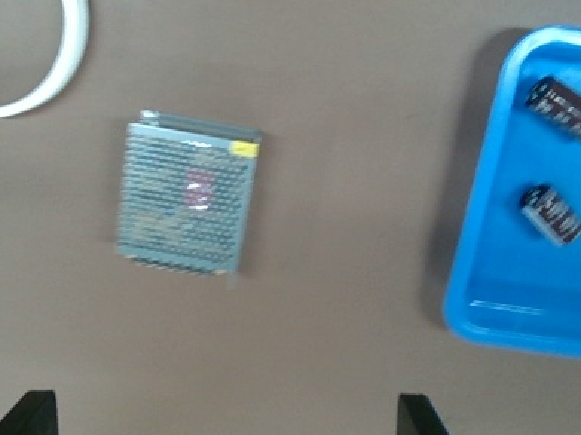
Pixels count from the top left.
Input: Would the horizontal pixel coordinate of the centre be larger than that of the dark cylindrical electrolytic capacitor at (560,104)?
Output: no
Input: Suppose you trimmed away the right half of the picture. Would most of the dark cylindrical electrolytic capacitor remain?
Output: no
